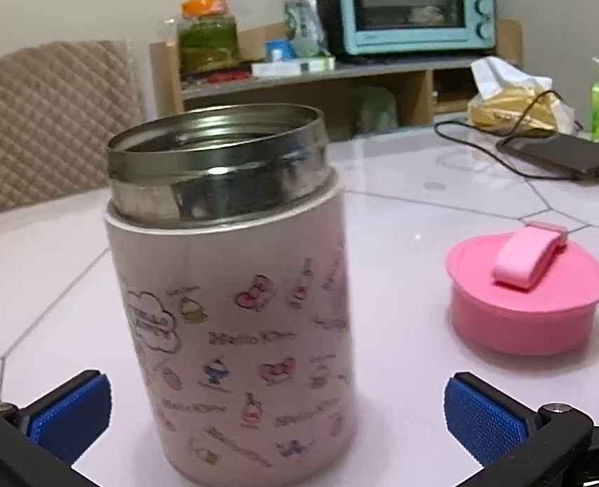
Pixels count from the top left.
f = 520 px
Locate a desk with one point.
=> (416, 221)
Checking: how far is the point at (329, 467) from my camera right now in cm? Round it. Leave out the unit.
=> 20
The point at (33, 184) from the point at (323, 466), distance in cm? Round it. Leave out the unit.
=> 114
